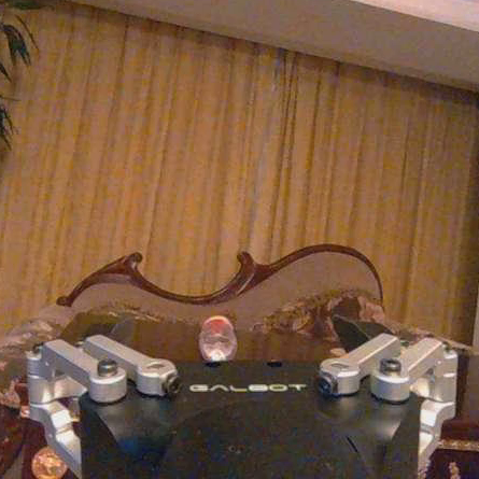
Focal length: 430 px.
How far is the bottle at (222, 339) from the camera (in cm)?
77.2
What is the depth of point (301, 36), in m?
2.537
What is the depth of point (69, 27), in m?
2.591
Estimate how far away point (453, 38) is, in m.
2.269
